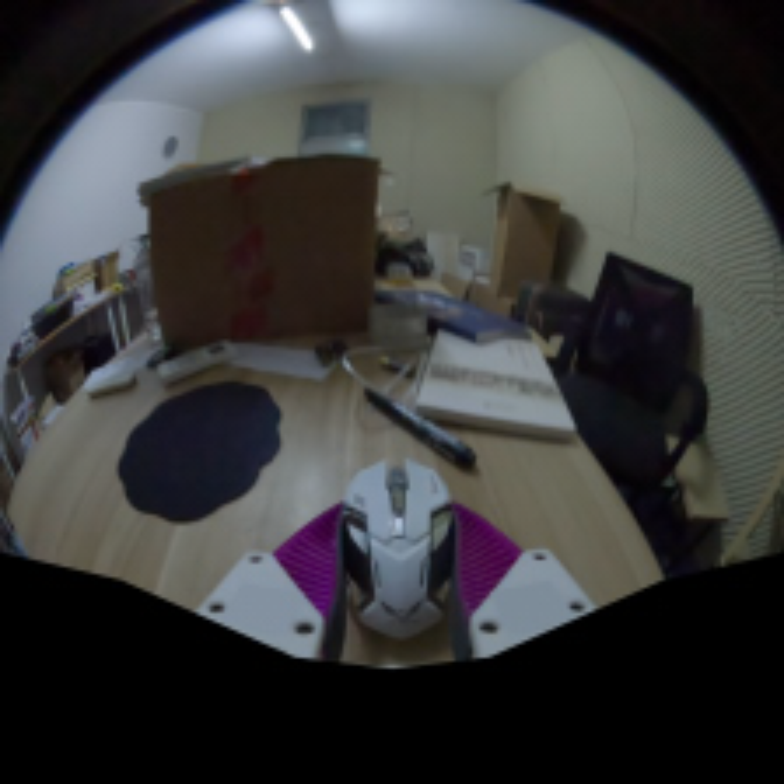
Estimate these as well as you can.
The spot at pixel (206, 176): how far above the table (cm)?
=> It's 31 cm up.
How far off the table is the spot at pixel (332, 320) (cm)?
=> It's 2 cm up.
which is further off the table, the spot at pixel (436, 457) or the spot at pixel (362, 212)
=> The spot at pixel (362, 212) is higher.
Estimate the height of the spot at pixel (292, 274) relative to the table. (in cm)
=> Its height is 11 cm.
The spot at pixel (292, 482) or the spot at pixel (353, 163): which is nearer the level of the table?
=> The spot at pixel (292, 482) is lower.
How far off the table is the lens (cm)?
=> The camera is at 19 cm.
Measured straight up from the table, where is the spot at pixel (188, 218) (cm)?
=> It's 24 cm up.
